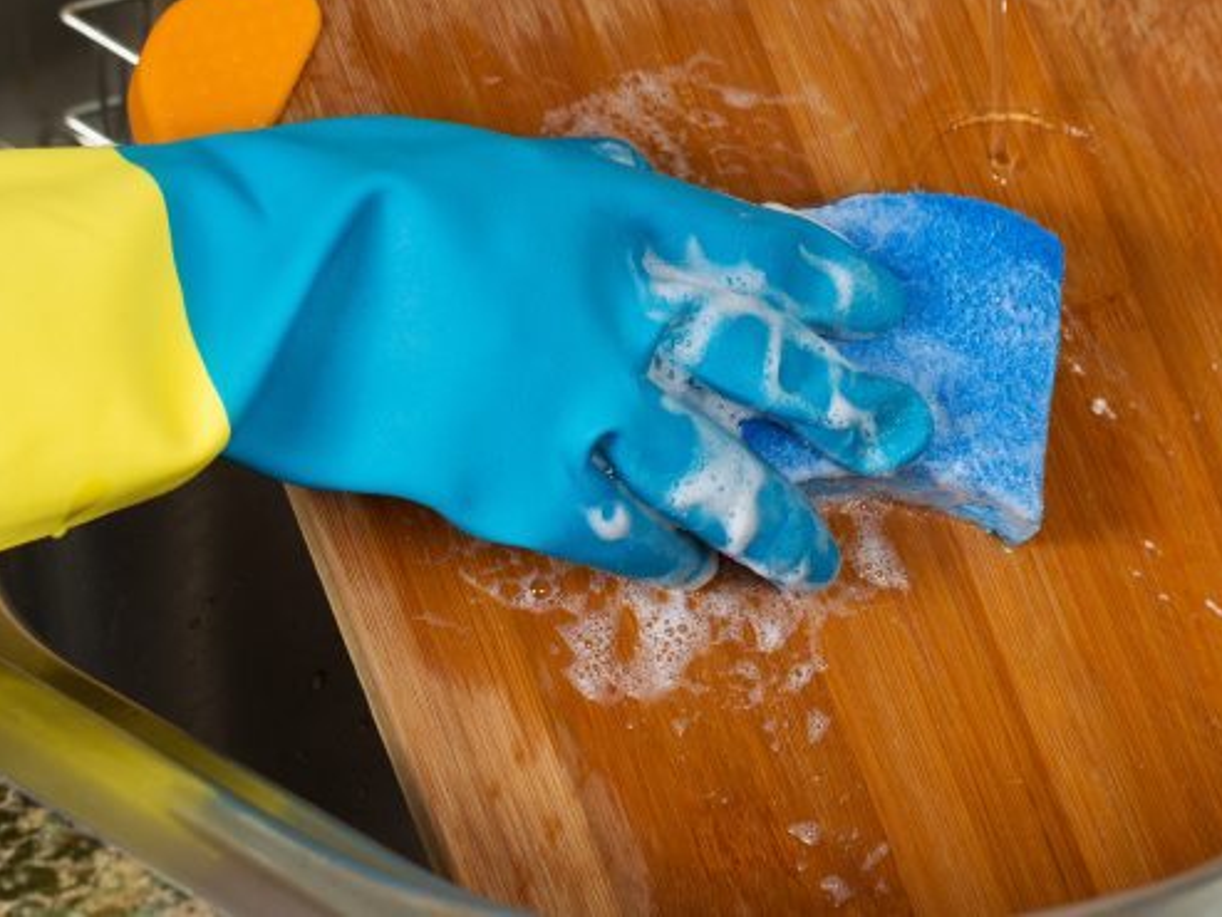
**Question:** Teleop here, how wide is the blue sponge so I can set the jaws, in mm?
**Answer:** 81

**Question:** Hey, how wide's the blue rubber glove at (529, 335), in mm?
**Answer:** 99

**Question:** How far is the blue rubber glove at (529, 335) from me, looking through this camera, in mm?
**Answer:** 876

